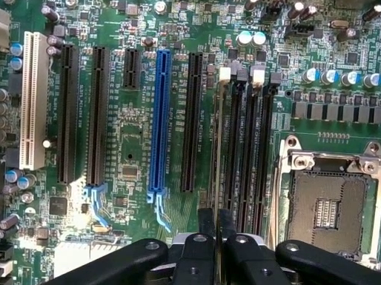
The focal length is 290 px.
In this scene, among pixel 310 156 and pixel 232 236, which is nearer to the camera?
pixel 232 236

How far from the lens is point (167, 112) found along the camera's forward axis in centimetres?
18.9

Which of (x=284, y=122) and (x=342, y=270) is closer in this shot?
(x=342, y=270)

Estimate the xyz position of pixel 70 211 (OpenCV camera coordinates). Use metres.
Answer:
(-0.081, 0.047, 0.197)

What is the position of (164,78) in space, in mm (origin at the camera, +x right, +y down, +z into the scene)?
(-16, -40, 181)

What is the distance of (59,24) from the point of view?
0.186 meters

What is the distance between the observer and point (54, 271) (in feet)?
0.646

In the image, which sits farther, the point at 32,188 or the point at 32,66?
the point at 32,188

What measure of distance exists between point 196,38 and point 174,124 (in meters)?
0.058

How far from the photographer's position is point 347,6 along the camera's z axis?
0.607 feet

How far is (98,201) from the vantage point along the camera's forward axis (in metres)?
0.187

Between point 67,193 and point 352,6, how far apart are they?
0.224m

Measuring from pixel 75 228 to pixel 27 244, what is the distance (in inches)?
1.38

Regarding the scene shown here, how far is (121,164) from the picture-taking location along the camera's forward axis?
195mm

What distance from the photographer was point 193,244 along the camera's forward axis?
109 millimetres

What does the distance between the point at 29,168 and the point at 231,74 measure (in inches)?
5.49

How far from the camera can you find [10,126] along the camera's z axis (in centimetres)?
19.1

